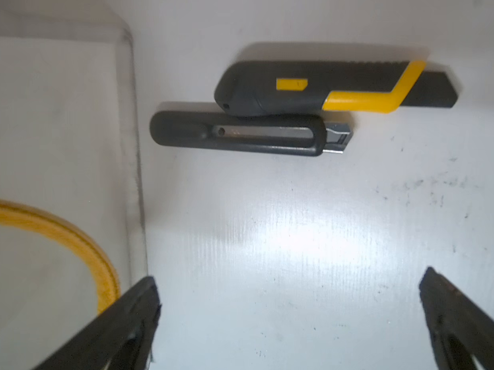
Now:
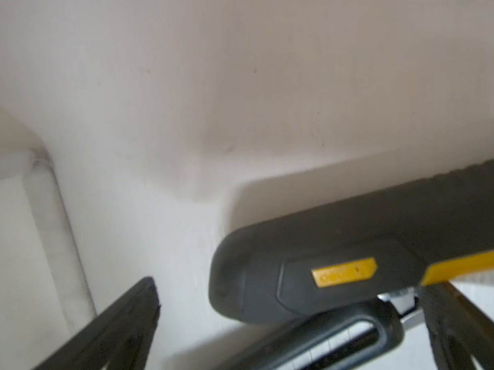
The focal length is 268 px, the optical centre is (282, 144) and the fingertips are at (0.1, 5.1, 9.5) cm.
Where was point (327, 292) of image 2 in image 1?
[280, 93]
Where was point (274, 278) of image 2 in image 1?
[253, 81]
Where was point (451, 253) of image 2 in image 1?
[341, 88]
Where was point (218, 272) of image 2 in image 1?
[224, 80]
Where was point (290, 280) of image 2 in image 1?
[263, 82]
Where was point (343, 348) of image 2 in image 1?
[291, 141]
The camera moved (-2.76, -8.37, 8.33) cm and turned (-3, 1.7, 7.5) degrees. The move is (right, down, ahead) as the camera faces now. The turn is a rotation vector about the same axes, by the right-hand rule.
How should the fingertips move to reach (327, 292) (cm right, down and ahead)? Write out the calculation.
Same point in image 1: (280, 93)
Lens distortion: small
Without the rotation = (280, 93) rotated by (3, -1.7, -7.5) degrees = (264, 80)
Parallax in y = 80 - 292 = -212 px
Pixels from centre = 80 - 144 = -64 px
Depth = (focal length * move down - pixels from centre * move ahead) / parallax = (268 * (-8.37) - (-64) * 8.33) / (-212) = (-2243.16 - (-533.12)) / (-212) = -1710.04 / (-212) = 8.1 cm
Right of the camera ~ 1.4 cm
Down from the camera ~ 4.2 cm
From the fingertips = (right, down, depth) - fingertips = (1.4, 4.2, 8.1) - (0.1, 5.1, 9.5) = (1.3, -0.9, -1.4) cm
Between the fingers? maybe
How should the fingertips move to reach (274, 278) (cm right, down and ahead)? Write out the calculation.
Same point in image 1: (253, 81)
Lens distortion: small, but non-square pixels can throw off triangulation
Depth ~ 9.0 cm
Right of the camera ~ -0.3 cm
Down from the camera ~ 4.2 cm
From the fingertips = (right, down, depth) - fingertips = (-0.3, 4.2, 9.0) - (0.1, 5.1, 9.5) = (-0.4, -0.9, -0.5) cm
Between the fingers? maybe
